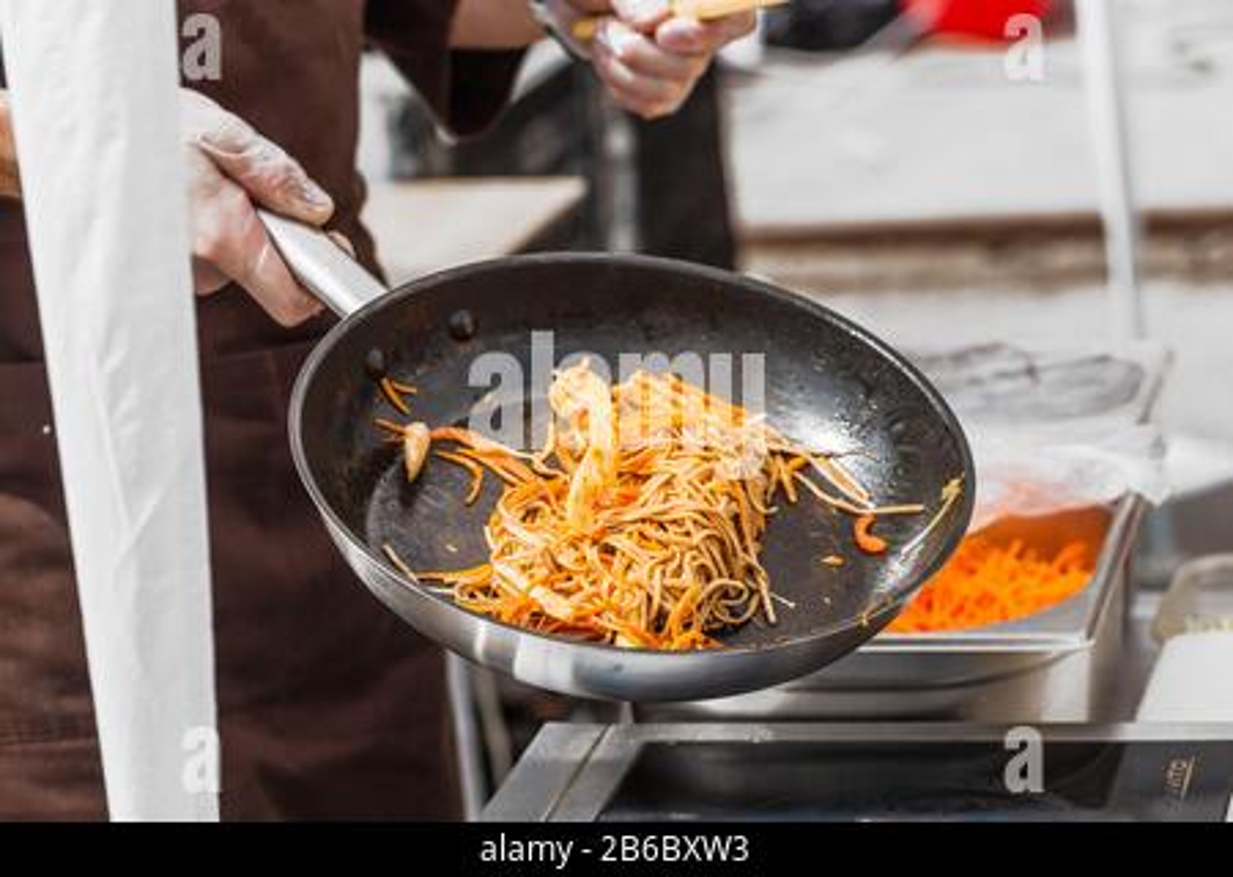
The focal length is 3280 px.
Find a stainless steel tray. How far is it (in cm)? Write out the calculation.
Pixel: (974, 659)
Edges: (645, 719), (1122, 615)
Apparent span = √((1122 - 645)² + (719 - 615)²) = 488 px
Actual span ≈ 22.9 cm
Distance from the camera = focal length × actual span / apparent span = 3280 × 22.9 / 488 = 153.9 cm
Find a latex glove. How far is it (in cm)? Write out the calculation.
Pixel: (234, 212)
Edges: (195, 91), (283, 324)
Apparent span = √((283 - 195)² + (324 - 91)²) = 249 px
Actual span ≈ 10.2 cm
Distance from the camera = focal length × actual span / apparent span = 3280 × 10.2 / 249 = 134.4 cm
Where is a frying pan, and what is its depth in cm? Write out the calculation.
Pixel: (609, 327)
Edges: (297, 382), (965, 519)
Apparent span = √((965 - 297)² + (519 - 382)²) = 682 px
Actual span ≈ 29.5 cm
Distance from the camera = focal length × actual span / apparent span = 3280 × 29.5 / 682 = 141.9 cm
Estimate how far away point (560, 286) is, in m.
1.477
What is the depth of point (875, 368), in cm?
144.7
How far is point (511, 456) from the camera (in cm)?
142.9
